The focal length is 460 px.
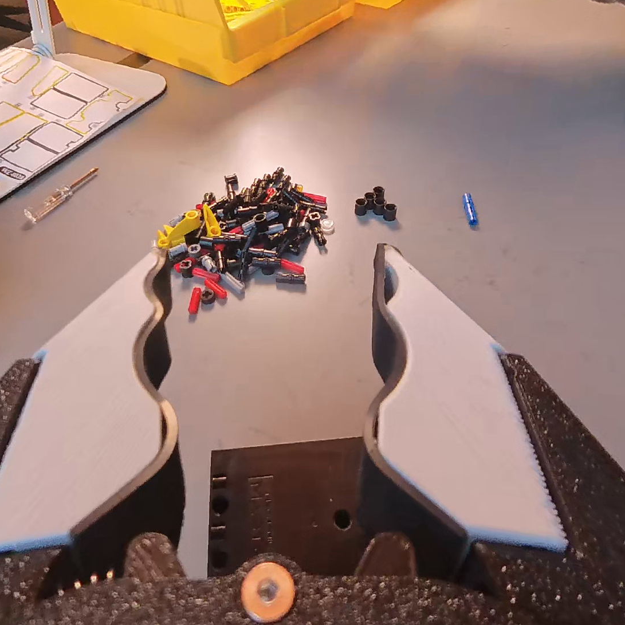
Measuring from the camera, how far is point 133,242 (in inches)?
10.87

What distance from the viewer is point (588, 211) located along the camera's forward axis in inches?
11.15

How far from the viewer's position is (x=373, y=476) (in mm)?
75

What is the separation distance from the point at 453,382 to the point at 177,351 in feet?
0.545

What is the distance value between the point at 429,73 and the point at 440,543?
0.415 metres

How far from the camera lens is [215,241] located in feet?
0.847

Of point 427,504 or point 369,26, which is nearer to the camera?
point 427,504

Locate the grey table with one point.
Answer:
(511,339)

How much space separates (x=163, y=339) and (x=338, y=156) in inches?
10.19

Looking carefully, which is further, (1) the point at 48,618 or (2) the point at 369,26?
(2) the point at 369,26

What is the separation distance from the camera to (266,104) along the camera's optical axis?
0.375 meters

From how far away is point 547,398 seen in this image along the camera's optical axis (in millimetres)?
86

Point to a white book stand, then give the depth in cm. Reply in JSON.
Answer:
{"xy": [30, 101], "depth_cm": 36.1}

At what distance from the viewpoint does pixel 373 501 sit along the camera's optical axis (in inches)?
3.08

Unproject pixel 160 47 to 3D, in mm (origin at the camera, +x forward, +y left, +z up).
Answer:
(414, 144, 249)

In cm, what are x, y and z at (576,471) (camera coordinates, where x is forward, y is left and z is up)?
(7.4, -4.0, -2.4)

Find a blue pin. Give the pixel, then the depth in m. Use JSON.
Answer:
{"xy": [470, 209], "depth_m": 0.279}

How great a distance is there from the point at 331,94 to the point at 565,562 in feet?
1.261

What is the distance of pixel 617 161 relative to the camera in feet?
1.024
